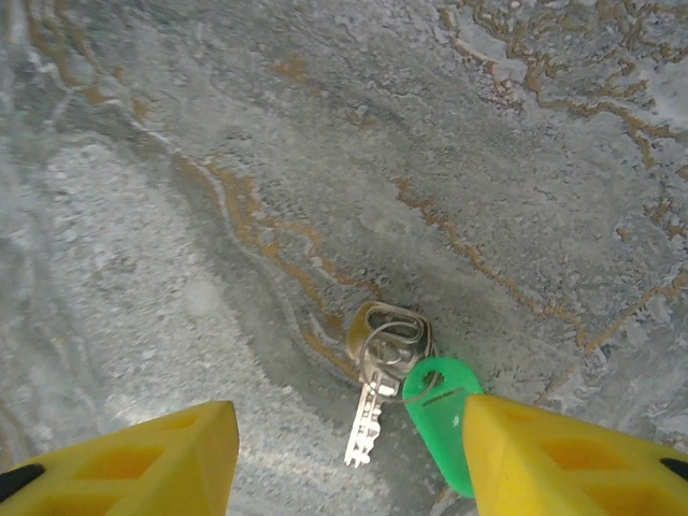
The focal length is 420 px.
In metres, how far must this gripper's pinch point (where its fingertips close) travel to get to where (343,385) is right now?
0.036

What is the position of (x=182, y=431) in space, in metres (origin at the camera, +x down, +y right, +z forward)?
(0.031, -0.029, 0.075)

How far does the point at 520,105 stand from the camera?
0.116 meters

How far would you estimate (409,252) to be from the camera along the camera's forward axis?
12.3 cm

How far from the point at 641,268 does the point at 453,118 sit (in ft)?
0.222

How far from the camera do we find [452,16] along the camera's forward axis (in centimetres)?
11.6

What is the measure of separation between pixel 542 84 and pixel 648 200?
0.143ft

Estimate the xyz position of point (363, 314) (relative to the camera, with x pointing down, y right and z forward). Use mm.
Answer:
(17, 5, 125)

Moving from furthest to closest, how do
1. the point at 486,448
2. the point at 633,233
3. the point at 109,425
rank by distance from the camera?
the point at 109,425
the point at 633,233
the point at 486,448

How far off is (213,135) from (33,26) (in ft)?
0.217

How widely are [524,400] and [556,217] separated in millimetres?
54

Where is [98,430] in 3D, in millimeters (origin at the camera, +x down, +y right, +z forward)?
(58, -83, 140)

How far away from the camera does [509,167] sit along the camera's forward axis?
118mm

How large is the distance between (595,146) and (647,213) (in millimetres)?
24

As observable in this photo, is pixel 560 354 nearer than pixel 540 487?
No

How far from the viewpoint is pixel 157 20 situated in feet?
0.408

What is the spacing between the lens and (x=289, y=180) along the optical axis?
125mm

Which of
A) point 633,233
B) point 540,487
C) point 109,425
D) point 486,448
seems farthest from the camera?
point 109,425

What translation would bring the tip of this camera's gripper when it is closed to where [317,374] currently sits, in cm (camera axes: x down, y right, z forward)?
(0.1, -1.0, 3.7)

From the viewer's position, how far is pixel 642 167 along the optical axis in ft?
0.374

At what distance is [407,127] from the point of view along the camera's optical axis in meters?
0.120

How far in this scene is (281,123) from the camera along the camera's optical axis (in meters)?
0.123

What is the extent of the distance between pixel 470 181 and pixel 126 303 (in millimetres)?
113

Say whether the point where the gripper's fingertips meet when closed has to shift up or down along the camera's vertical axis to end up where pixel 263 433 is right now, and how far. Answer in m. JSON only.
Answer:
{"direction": "down", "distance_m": 0.021}

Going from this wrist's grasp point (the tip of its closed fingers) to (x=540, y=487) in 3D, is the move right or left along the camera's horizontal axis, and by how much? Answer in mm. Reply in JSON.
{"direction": "right", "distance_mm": 26}

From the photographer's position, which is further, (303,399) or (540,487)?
(303,399)

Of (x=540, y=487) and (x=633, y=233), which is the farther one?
(x=633, y=233)
